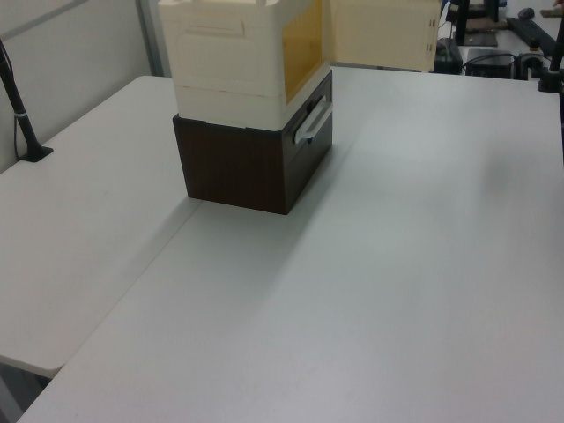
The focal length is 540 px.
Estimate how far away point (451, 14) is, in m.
1.13
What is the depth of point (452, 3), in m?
1.12
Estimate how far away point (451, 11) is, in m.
1.13
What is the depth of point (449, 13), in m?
1.13
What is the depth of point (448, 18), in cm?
113.8
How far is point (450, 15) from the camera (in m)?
1.14
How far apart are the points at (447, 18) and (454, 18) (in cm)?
1.5
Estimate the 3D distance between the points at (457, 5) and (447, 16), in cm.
3.0
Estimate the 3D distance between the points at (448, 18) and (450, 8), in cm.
2.0
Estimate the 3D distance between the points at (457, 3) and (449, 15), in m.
0.04
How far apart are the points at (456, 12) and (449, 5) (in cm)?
2.0
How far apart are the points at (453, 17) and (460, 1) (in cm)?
4.2
